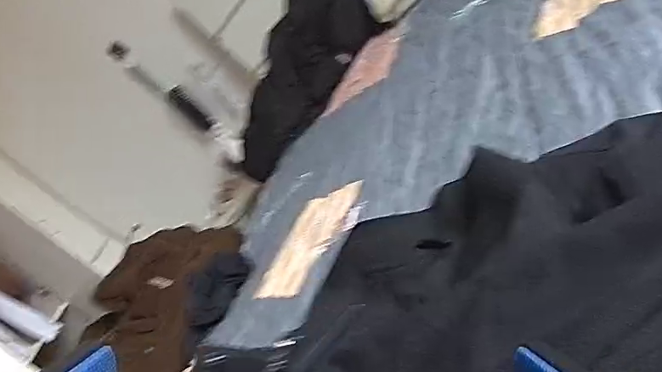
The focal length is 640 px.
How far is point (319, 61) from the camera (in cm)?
133.6
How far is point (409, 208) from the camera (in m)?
0.628
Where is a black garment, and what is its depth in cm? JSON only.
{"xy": [328, 23], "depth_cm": 127.8}
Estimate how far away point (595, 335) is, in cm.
25.0
